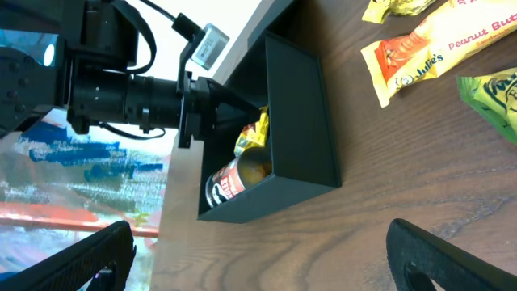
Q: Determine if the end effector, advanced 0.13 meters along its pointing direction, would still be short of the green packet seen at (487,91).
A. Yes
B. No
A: B
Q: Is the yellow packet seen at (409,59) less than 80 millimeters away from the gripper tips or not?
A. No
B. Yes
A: A
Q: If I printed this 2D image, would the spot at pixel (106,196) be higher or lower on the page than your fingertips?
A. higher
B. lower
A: A
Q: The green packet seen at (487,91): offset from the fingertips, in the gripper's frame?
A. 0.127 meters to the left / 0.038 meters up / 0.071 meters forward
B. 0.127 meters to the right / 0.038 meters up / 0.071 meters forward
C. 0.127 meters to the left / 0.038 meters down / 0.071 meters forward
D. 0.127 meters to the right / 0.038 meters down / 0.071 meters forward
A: B
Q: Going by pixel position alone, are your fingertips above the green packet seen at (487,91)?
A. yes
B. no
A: B
